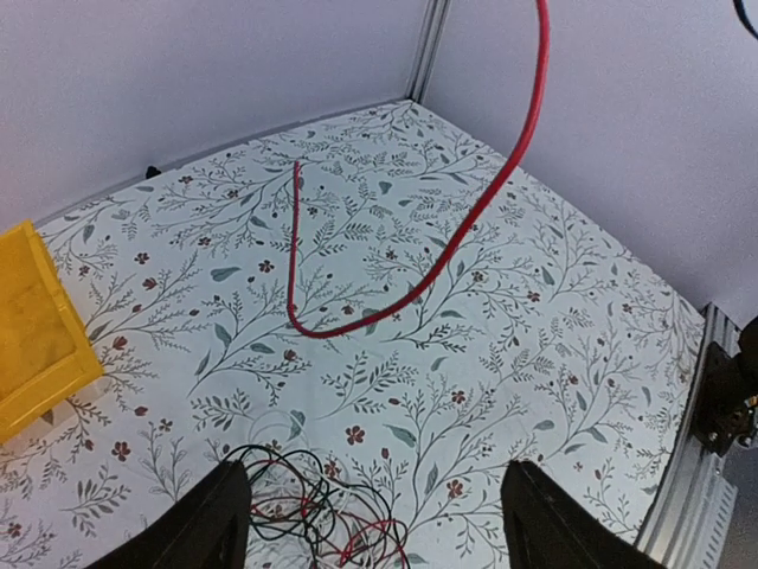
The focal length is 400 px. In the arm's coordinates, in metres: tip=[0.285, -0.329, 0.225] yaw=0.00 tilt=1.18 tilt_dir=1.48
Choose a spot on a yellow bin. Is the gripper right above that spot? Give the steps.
Yellow bin: at (49, 379)
Where the gripper would land: (314, 542)
Error right in the image ≈ -0.230 m
Error up in the image ≈ 0.080 m
Image right, in the arm's axes = (cos(yaw), sin(yaw)) = (cos(0.00), sin(0.00)) = (1.000, 0.000)
Image up, in the arm's axes = (-sin(yaw), cos(yaw)) = (0.000, 1.000)
Move = error right × image right + error up × image up = -0.230 × (1.000, 0.000) + 0.080 × (0.000, 1.000) = (-0.230, 0.080) m
Goal = tip + move = (0.285, -0.329) + (-0.230, 0.080) = (0.055, -0.249) m
Length of the move = √((-0.230)² + 0.080²) = 0.244 m
Lined up (within 0.02 m)? 0.244 ≥ 0.02, so no
